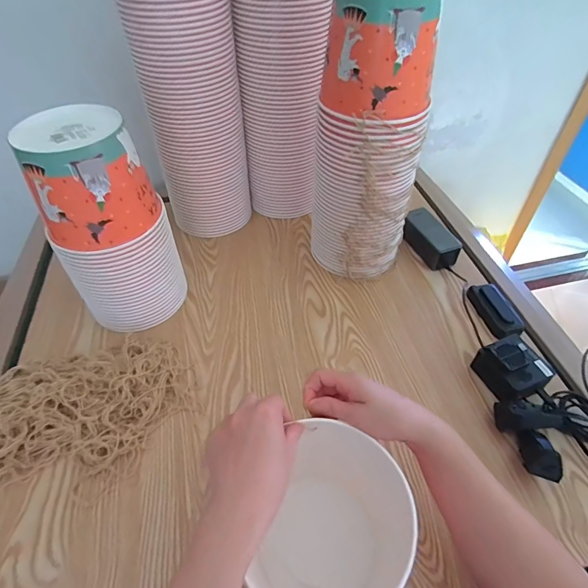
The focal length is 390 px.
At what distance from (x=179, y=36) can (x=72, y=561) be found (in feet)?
2.279

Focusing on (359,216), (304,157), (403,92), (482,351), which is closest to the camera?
(403,92)

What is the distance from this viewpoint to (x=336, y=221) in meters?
0.664

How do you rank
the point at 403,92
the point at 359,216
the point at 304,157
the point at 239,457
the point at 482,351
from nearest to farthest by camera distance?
the point at 239,457
the point at 403,92
the point at 482,351
the point at 359,216
the point at 304,157

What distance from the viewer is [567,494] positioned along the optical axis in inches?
18.40

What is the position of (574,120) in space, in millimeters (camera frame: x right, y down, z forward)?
(850, -526, 1181)

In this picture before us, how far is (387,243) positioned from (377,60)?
29.1 centimetres

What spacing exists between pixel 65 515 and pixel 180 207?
0.539 m

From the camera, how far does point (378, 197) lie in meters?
0.580

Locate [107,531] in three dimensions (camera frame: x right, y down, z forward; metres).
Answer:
(-0.216, 0.276, 0.453)

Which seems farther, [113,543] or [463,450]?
[113,543]

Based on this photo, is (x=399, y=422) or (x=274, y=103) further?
(x=274, y=103)

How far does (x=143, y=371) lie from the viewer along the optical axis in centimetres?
55.0

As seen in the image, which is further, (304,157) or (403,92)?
(304,157)

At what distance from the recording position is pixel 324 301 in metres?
0.687

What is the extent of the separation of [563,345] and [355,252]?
36.8 centimetres

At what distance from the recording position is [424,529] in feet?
1.473

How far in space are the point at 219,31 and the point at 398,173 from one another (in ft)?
1.143

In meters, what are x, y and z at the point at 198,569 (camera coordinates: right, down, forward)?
(-0.066, 0.189, 0.268)

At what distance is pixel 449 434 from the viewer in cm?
37.3

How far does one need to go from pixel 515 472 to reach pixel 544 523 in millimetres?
58

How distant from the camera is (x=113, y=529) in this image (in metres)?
0.455

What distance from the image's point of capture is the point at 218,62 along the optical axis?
615 mm
